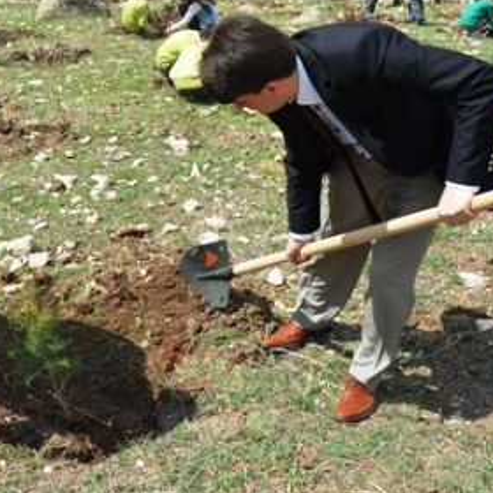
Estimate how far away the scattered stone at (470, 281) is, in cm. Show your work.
Edges: (457, 275), (488, 280)
Actual size ≈ 16.1 cm
Apparent size = √((488 − 457)² + (280 − 275)²) = 31 px
Focal length ≈ 760 px
Depth = focal length × actual size / apparent size = 760 × 16.1 / 31 = 394.7 cm
